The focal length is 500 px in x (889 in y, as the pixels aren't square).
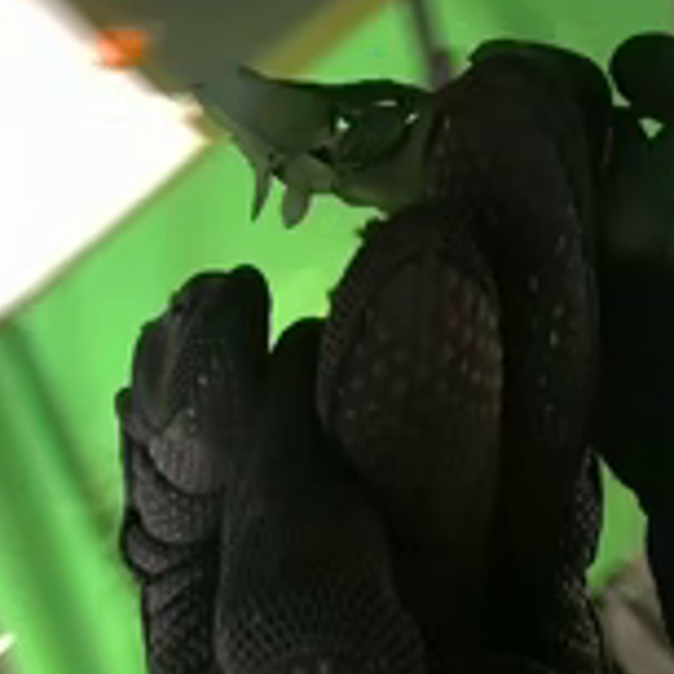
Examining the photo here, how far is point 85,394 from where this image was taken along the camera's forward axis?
1.237 m

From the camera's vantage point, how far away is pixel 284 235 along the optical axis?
1293mm

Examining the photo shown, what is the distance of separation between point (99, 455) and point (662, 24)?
1.538 meters

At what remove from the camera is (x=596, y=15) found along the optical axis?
1.196 meters

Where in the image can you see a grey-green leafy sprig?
(284,121)

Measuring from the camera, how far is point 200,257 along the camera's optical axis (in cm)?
125.5

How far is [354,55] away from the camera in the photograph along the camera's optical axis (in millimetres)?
1233

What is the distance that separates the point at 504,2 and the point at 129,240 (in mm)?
965

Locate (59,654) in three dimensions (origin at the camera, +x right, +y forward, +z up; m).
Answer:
(-0.670, 1.272, -0.435)

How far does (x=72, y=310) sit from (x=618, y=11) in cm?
139.5

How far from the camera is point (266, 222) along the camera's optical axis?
4.207 ft

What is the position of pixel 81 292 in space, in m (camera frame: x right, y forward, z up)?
(-0.591, 1.216, 0.058)

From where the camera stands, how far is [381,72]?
48.76 inches

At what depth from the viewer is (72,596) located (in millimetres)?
1268
